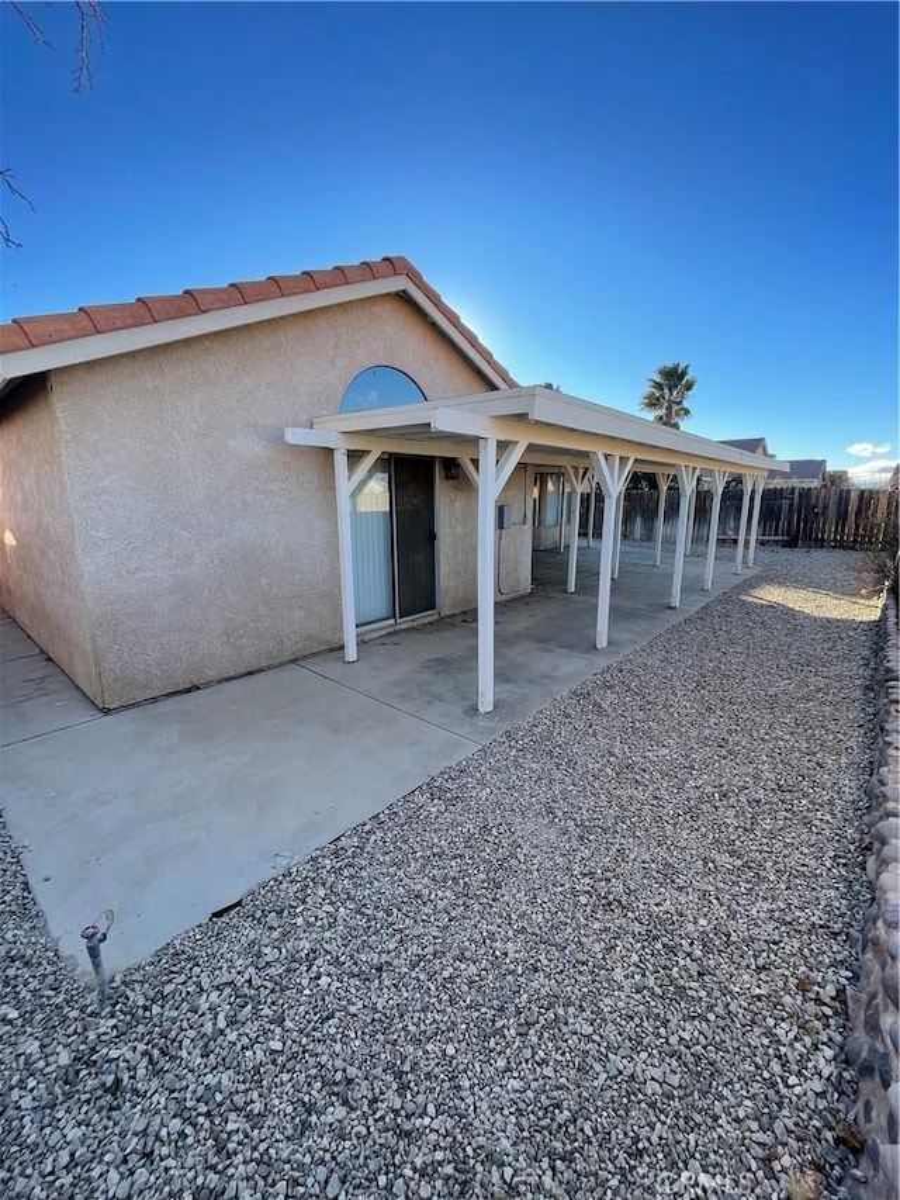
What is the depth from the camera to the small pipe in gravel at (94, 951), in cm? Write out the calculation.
Edges: (106, 911), (101, 1002)
Actual span across the line of sight ≈ 37.7 cm
Apparent span = sqrt((106 - 101)^2 + (1002 - 911)^2) = 91 px
Focal length ≈ 500 px
Distance from the camera = focal length * actual span / apparent span = 500 * 37.7 / 91 = 207.1 cm
